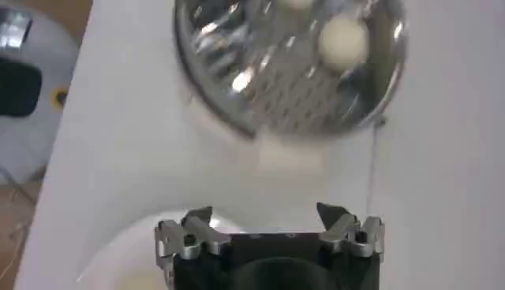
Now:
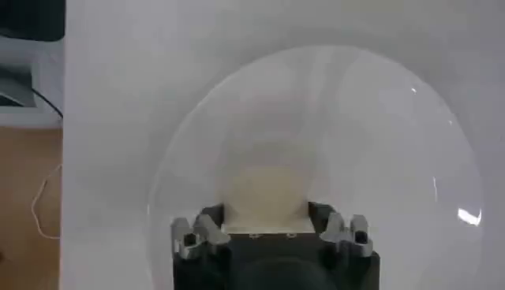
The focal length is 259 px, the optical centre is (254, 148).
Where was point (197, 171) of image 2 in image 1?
[105, 274]
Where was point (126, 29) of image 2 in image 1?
[79, 189]
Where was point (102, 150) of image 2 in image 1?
[49, 257]
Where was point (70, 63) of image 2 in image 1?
[41, 206]
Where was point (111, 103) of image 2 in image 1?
[61, 230]
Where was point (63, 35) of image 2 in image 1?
[31, 114]
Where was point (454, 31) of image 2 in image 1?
[272, 196]
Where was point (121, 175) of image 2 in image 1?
[58, 273]
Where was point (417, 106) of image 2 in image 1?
hidden
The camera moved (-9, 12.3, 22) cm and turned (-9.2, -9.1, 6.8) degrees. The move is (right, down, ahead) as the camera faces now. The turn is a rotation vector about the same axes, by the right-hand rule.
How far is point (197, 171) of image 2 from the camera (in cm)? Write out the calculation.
In image 1: (105, 274)
Lens distortion: small
With the camera's turn undone = (105, 274) rotated by (9.2, 9.1, -6.8) degrees = (174, 232)
Parallax in y = 232 - 171 = 61 px
Pixels from centre = 232 - 148 = 84 px
Depth = (focal length * move down - pixels from centre * move ahead) / parallax = (259 * 12.3 - 84 * 22) / 61 = (3185.7 - 1848) / 61 = 1337.7 / 61 = 21.9 cm
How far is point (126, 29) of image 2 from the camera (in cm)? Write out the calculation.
In image 1: (79, 189)
Lens distortion: small
With the camera's turn undone = (79, 189) rotated by (9.2, 9.1, -6.8) degrees = (139, 161)
Parallax in y = 161 - 29 = 132 px
Pixels from centre = 161 - 148 = 13 px
Depth = (focal length * move down - pixels from centre * move ahead) / parallax = (259 * 12.3 - 13 * 22) / 132 = (3185.7 - 286) / 132 = 2899.7 / 132 = 22.0 cm
